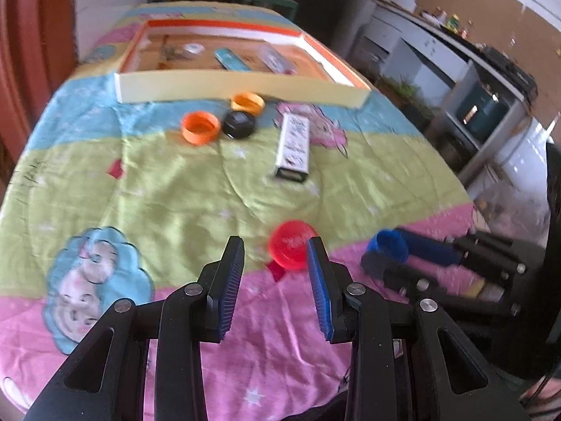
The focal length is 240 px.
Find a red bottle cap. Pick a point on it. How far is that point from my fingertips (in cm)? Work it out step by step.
Where the fingertips would meet: pixel (276, 243), depth ≈ 13.1 cm
Red bottle cap: pixel (291, 250), depth ≈ 13.4 cm
Forward = object depth - fingertip depth = 13.4 - 13.1 = 0.3 cm
Right of the fingertips ≈ 0.9 cm
Down from the fingertips ≈ 0.5 cm
Straight-line distance = √(forward² + right² + down²) = √(0.3² + 0.9² + 0.5²) = 1.1 cm
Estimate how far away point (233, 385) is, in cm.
8.2
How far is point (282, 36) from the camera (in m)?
0.403
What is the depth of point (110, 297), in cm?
9.5
